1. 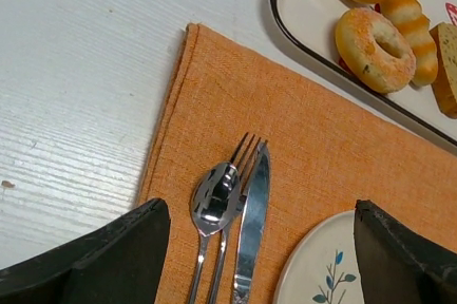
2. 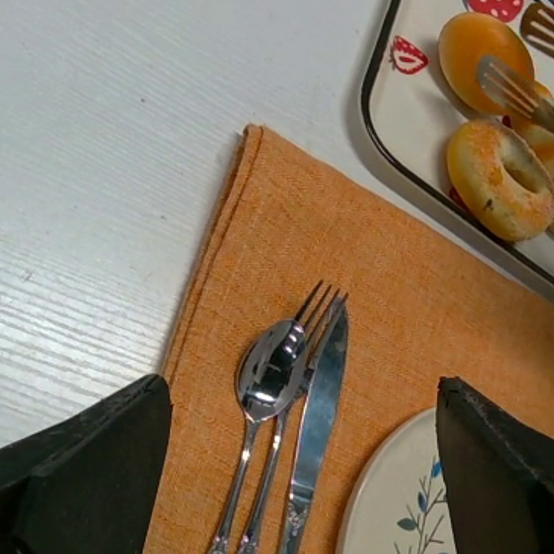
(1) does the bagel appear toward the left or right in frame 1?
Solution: right
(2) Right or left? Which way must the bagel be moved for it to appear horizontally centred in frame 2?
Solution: left
